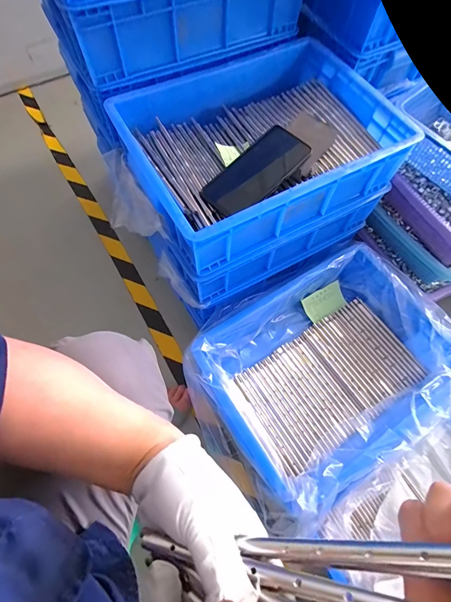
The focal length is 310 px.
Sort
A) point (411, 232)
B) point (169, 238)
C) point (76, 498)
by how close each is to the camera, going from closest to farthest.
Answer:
point (76, 498) < point (169, 238) < point (411, 232)

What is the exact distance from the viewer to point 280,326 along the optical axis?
0.665 metres

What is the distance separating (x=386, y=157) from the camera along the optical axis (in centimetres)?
47.0

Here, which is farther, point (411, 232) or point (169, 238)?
point (411, 232)

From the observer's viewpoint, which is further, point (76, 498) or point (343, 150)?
point (343, 150)

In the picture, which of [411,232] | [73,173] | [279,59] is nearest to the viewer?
[279,59]

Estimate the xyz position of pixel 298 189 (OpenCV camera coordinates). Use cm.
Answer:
(10.0, -15.2, 42.5)

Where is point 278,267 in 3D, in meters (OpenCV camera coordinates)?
(0.104, -0.067, 0.615)

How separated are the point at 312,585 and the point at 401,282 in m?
0.556

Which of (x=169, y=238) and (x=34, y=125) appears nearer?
(x=169, y=238)

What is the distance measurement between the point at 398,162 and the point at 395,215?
0.761ft

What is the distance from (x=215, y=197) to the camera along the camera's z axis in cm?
45.8

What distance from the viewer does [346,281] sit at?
2.262 feet

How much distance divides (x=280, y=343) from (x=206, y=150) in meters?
0.393

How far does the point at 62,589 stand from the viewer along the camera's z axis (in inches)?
7.12

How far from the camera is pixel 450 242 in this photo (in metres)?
0.602

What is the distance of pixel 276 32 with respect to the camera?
56.7 centimetres

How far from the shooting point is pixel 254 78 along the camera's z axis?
570 mm

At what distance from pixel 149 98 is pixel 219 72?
139mm

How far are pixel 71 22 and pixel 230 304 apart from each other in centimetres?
48.6

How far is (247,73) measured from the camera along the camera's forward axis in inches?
22.21

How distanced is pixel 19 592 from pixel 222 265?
0.398 m

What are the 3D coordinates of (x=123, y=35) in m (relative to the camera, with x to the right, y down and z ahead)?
(-0.149, -0.389, 0.456)
